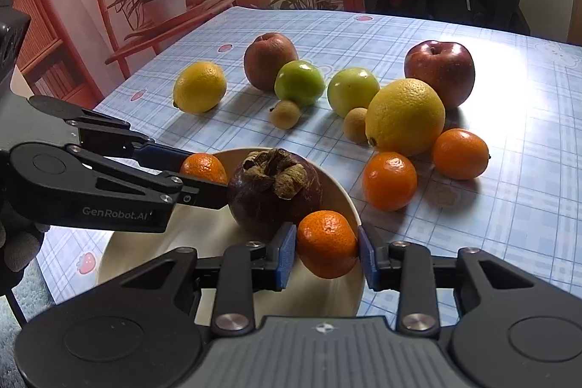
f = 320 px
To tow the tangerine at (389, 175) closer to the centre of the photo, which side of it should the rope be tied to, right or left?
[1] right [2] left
2
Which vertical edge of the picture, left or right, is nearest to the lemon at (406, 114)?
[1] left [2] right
2
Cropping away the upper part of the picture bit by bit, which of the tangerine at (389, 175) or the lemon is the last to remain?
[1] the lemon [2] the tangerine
2
